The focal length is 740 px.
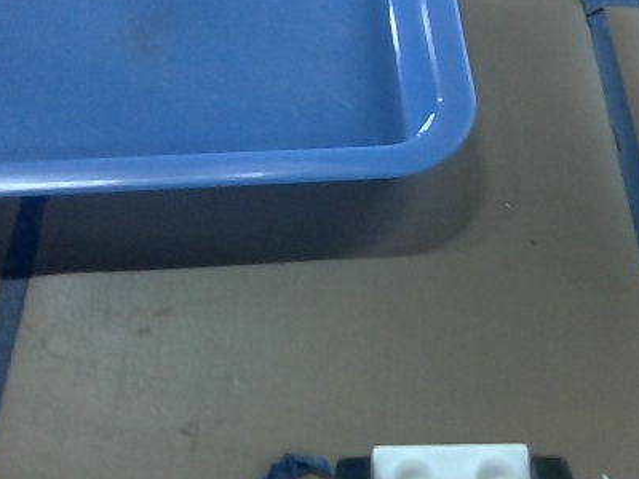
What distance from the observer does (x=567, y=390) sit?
0.250m

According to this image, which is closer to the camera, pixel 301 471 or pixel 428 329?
pixel 301 471

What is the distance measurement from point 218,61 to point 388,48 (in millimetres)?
75

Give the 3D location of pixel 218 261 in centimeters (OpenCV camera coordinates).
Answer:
(-3.7, 0.8, 28.1)

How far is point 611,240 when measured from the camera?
10.98 inches

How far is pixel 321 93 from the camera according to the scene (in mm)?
320

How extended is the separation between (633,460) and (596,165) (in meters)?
0.121

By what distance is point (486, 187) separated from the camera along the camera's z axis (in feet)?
0.963

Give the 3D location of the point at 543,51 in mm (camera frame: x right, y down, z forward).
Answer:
(102, -86, 331)

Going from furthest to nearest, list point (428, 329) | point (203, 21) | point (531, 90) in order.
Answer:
point (203, 21) → point (531, 90) → point (428, 329)

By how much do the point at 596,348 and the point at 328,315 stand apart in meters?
0.097

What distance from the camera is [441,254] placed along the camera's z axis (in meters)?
0.278

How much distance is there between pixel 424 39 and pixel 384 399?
14.5 cm

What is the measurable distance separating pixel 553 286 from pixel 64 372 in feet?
0.574

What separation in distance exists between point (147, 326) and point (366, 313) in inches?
3.03

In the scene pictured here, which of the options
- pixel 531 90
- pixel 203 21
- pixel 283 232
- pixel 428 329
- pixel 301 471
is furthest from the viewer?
pixel 203 21

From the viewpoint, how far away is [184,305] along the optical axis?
0.894 feet

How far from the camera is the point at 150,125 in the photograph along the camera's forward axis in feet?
1.030

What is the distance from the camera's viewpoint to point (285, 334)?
10.44 inches

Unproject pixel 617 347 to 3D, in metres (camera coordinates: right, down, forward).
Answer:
(0.106, 0.039, 0.257)

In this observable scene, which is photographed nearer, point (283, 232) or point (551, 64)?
point (283, 232)

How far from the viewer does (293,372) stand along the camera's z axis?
0.846ft
